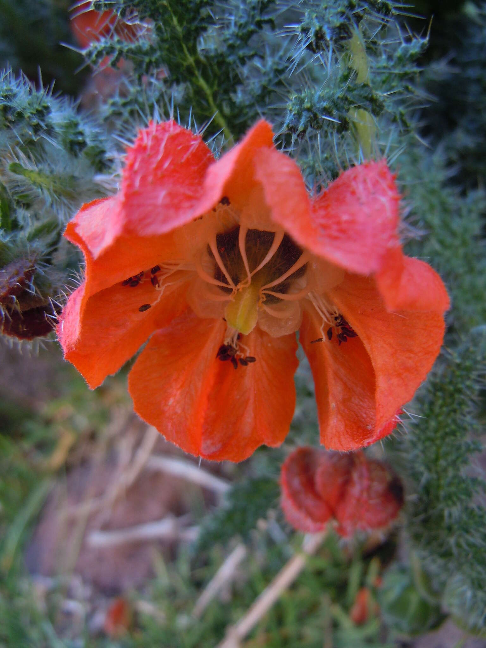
The flower petal located at <215, 389> has a width of 0.016 metres.
The real-world width of the orange-red flower located at <249, 296> is close to 0.035 metres.
From the lens, the orange-red flower located at <249, 296> is about 0.067 metres away.
The red flower bud located at <369, 497> appears at a camera distance of 0.077 metres.
